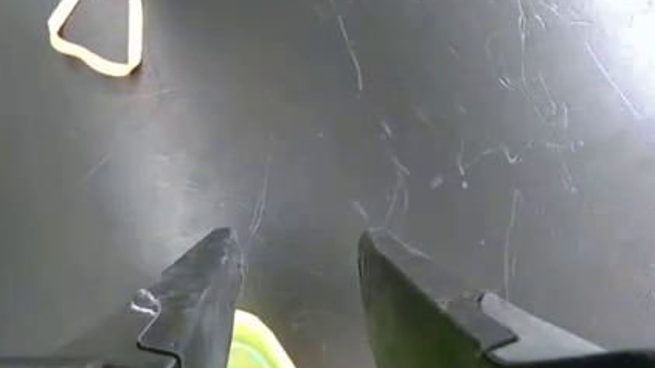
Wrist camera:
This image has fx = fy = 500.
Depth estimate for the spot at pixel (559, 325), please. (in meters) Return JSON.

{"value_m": 0.254}

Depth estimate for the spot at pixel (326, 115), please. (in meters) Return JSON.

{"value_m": 0.255}

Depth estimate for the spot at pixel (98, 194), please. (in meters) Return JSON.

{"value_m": 0.233}

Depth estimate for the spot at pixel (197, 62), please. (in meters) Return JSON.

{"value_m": 0.250}

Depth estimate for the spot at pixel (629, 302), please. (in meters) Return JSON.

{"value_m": 0.260}

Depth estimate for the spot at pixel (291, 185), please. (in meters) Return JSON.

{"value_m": 0.247}

